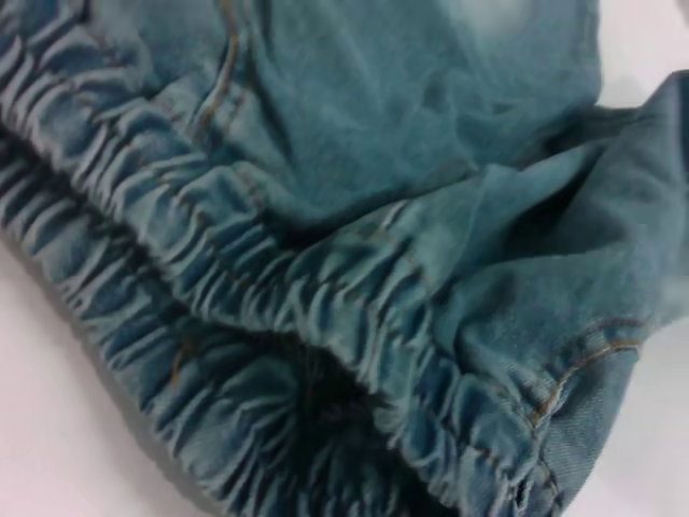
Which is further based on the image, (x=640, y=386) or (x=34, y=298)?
(x=640, y=386)

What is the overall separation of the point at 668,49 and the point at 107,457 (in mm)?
625

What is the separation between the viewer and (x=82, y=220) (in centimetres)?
15.8

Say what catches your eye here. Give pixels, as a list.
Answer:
- ruffled band [324, 312]

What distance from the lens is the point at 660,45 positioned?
1.944ft

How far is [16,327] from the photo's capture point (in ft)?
0.492

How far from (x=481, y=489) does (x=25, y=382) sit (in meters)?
0.121

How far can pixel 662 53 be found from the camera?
589mm

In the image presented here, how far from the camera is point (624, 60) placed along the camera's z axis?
0.505 metres

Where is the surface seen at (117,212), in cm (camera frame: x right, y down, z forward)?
(-5.1, -1.1, 15.5)

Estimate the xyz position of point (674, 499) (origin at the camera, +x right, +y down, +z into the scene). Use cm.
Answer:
(17.3, 12.2, 33.8)

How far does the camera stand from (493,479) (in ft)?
0.607

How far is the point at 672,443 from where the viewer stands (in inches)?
14.13

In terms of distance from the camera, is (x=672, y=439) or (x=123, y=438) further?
(x=672, y=439)

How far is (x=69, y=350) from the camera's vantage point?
156 mm
